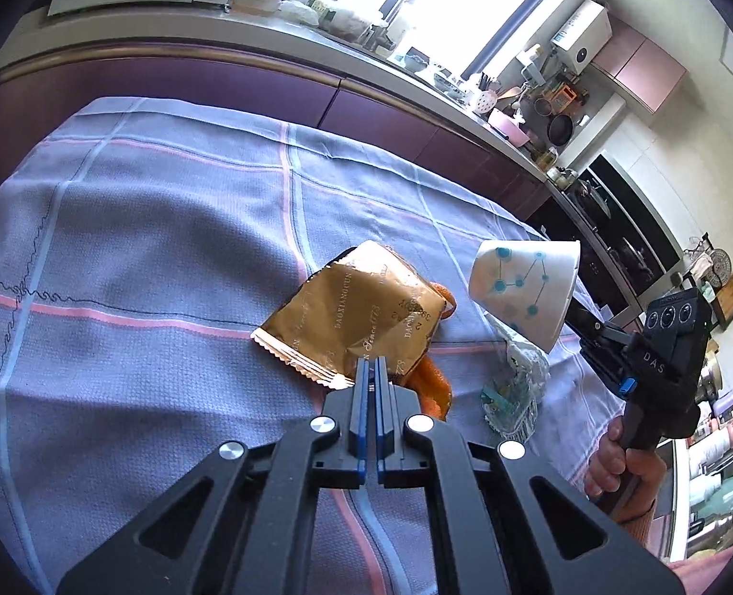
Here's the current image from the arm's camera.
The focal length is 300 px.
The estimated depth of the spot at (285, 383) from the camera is 13.2cm.
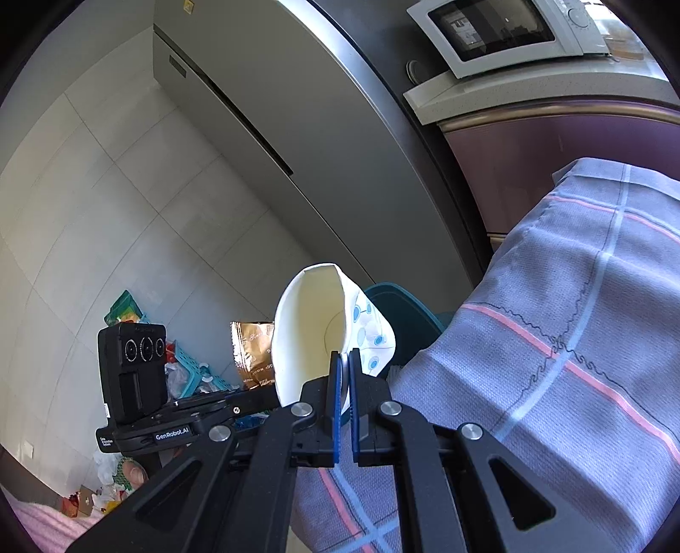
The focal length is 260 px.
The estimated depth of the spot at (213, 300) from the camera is 122.2cm.
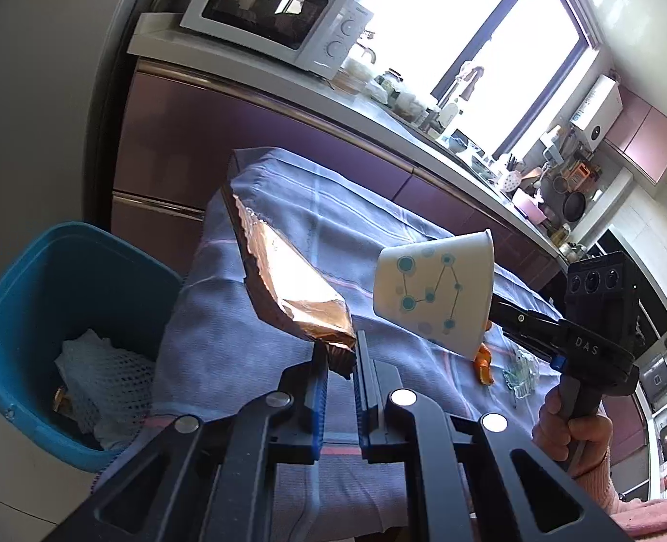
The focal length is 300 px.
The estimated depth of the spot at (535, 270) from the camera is 151.5cm.
